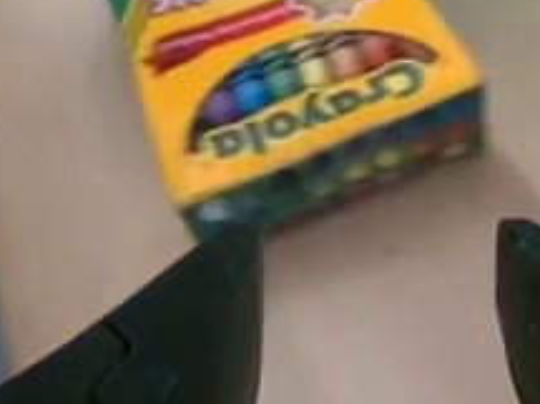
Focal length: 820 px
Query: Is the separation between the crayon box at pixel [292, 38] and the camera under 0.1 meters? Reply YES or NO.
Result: NO
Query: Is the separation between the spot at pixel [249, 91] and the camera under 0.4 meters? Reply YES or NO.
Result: YES
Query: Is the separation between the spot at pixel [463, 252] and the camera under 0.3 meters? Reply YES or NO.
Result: YES
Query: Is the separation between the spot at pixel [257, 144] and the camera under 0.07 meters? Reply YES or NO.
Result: NO
